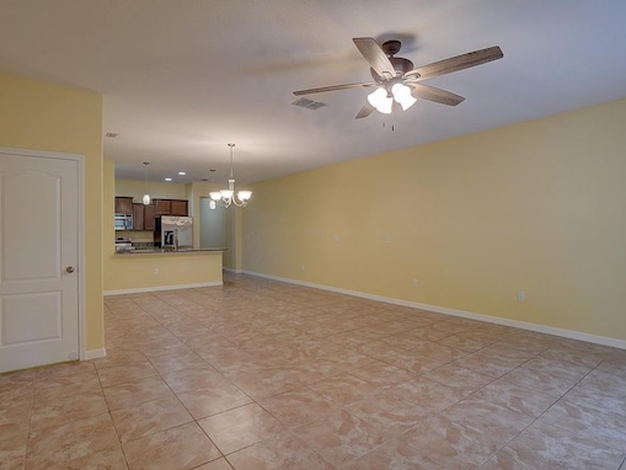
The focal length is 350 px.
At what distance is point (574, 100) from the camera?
391cm

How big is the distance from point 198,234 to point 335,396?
7.68m

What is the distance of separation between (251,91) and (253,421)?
298 cm

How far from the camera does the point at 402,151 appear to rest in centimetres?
609

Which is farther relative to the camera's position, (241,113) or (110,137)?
(110,137)

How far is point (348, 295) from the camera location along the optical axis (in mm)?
7013

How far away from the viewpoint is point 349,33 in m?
2.53

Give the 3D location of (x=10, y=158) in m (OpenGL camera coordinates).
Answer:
(-2.74, 0.70, -3.07)

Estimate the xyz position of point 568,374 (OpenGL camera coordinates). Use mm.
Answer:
(2314, -1266, -3221)

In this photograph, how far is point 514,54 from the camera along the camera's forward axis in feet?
9.49

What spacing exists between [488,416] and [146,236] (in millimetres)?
9667

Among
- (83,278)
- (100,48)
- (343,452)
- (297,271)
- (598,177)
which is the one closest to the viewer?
(343,452)

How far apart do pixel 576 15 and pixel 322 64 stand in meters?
1.77

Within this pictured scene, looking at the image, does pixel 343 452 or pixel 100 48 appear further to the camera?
pixel 100 48

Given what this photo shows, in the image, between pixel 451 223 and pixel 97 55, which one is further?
pixel 451 223

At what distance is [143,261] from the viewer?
714 centimetres

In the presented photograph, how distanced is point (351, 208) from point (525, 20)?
4.82 m

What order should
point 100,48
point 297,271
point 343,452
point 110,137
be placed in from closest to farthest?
1. point 343,452
2. point 100,48
3. point 110,137
4. point 297,271

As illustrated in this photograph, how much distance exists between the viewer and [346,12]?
2294 millimetres

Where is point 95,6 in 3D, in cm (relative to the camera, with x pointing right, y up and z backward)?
(-138, 145, -218)

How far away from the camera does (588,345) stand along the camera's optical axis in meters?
4.04

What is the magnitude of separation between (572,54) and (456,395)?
2.91m

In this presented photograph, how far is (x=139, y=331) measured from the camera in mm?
4454
